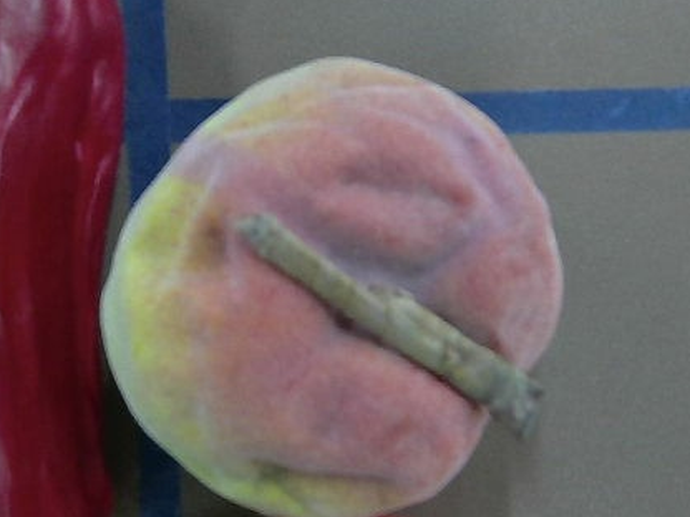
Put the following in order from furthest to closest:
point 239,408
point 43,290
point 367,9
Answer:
point 367,9 > point 43,290 > point 239,408

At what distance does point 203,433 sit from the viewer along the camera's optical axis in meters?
0.12

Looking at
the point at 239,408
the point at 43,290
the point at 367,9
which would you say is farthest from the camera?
the point at 367,9

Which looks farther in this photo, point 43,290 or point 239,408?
point 43,290

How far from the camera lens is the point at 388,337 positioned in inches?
4.50

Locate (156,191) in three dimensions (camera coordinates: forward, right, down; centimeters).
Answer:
(12.3, -3.0, -1.1)

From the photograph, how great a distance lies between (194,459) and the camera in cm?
12.1

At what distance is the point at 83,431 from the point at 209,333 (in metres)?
0.06

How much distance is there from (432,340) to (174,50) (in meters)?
0.10

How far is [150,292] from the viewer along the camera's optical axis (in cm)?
11.5

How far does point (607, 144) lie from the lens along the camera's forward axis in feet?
0.60

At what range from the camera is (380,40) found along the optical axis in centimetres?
17.9

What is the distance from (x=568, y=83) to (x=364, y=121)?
0.274ft

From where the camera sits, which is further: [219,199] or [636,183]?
[636,183]

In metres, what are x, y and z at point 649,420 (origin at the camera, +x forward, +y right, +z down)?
(0.184, 0.073, 0.039)

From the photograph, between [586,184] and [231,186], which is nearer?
[231,186]

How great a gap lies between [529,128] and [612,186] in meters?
0.02

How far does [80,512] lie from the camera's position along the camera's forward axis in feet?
0.50

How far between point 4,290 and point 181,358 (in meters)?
0.05

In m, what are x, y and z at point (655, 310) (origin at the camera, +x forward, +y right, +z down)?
(0.184, 0.074, 0.013)

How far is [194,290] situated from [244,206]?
0.01 metres

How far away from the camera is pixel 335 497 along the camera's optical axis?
0.394ft

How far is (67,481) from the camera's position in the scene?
0.493 ft
